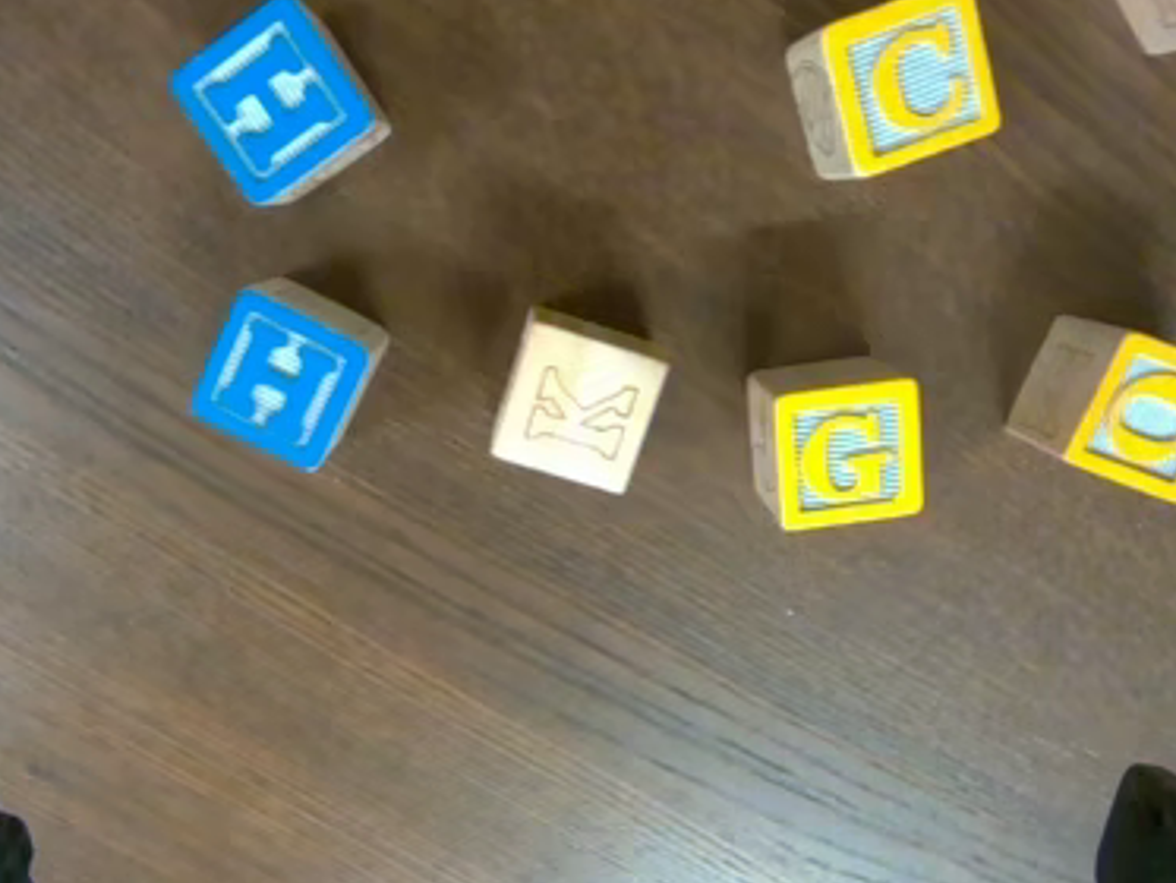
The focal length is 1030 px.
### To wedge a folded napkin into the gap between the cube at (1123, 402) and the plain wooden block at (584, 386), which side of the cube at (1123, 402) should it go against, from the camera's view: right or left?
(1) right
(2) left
2

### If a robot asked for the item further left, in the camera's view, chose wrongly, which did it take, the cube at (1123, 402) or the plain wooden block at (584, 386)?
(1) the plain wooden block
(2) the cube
2

